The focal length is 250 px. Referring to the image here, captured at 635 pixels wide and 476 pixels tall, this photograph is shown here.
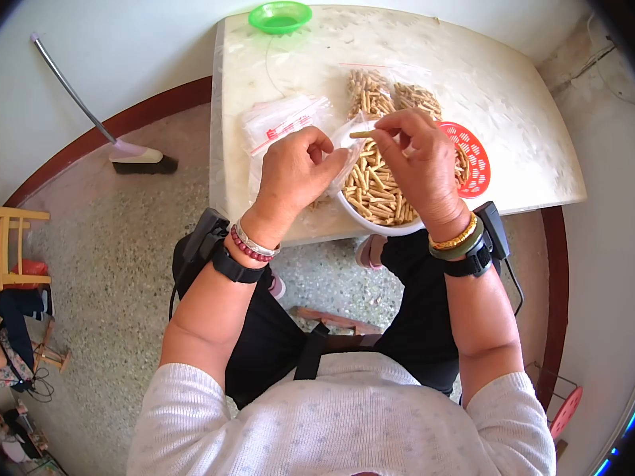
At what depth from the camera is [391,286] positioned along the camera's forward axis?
85.9 cm

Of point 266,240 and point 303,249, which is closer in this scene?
point 266,240

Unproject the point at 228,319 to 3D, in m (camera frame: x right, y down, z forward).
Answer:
(-0.109, 0.100, 0.274)

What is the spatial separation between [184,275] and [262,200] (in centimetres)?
14.8

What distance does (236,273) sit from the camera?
0.840 ft

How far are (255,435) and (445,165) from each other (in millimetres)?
303

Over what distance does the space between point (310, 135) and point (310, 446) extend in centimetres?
31.7

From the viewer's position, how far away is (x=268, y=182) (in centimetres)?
25.0

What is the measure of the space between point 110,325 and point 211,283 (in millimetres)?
1040

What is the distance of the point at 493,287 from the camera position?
228 millimetres

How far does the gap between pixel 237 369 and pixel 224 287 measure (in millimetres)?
187

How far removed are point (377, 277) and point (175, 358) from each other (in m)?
0.747

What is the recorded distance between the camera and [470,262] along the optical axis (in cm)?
22.4

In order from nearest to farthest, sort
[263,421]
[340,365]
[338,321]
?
[263,421], [340,365], [338,321]

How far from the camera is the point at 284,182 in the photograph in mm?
237

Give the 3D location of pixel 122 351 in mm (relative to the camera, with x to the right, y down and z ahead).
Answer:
(-880, 513, 752)

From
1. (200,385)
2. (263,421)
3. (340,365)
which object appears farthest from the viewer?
(340,365)

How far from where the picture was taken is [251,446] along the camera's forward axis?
0.477ft

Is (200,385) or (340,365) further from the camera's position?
(340,365)

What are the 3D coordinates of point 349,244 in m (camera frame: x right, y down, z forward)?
(0.113, 0.021, 0.868)

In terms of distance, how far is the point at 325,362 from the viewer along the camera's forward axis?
1.135 feet

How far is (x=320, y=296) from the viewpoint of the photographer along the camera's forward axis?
844 millimetres
